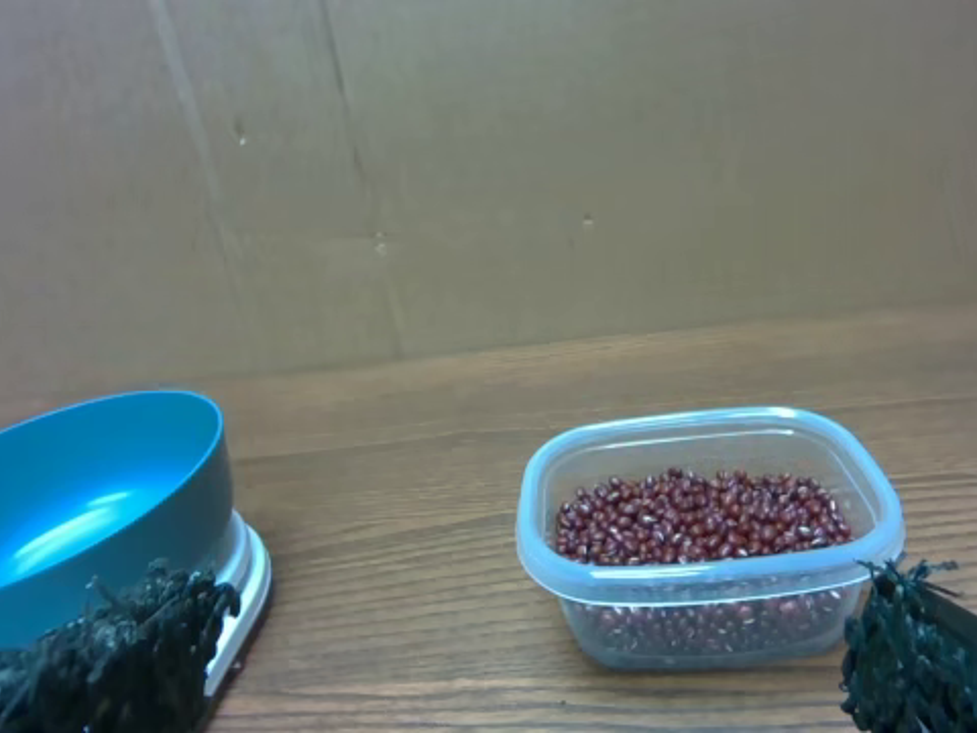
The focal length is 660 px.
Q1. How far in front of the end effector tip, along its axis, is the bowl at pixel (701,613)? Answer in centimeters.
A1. About 12.0 cm

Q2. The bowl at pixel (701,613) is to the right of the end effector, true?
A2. Yes

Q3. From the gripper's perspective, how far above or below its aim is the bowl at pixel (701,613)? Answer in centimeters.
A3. 12.3 cm down

